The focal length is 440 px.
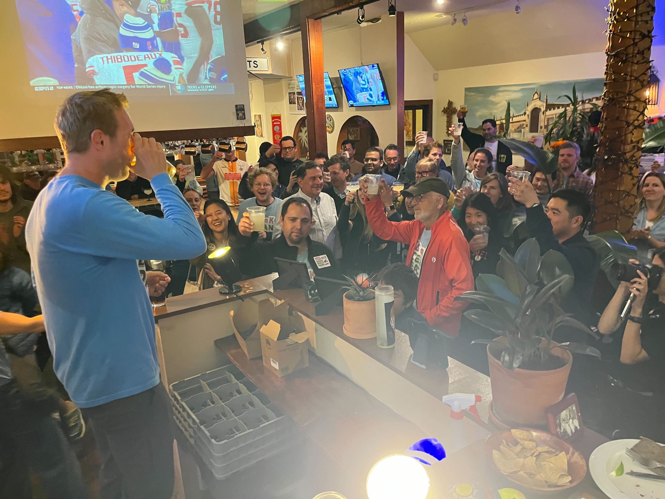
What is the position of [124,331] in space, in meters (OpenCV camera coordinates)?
(-0.60, 0.23, 1.27)

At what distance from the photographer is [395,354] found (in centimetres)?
146

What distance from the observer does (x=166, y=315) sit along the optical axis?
6.79 ft

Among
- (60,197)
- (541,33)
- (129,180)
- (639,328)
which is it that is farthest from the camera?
(541,33)

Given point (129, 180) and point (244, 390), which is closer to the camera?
point (244, 390)

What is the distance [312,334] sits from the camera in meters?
1.97

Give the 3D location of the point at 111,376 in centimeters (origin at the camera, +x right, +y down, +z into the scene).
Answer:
(-63, 36, 126)

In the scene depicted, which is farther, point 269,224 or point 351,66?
point 351,66

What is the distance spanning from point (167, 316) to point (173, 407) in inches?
16.5

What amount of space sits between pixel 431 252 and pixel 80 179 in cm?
120

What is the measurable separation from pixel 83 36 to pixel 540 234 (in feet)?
12.3

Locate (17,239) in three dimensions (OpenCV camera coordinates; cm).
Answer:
(-155, -5, 218)

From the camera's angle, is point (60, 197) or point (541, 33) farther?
point (541, 33)

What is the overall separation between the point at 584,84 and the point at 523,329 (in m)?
6.28

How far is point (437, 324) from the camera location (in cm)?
161

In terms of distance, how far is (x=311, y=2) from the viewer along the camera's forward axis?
17.1 feet

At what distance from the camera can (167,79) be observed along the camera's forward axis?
4.00 meters

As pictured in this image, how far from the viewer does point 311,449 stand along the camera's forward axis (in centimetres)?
190

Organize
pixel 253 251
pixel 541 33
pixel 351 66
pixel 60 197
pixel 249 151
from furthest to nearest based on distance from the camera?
1. pixel 249 151
2. pixel 351 66
3. pixel 541 33
4. pixel 253 251
5. pixel 60 197

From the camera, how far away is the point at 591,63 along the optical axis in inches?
233

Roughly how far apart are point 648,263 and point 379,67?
5.72 metres

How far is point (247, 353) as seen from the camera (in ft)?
6.67

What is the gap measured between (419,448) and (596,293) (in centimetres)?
159
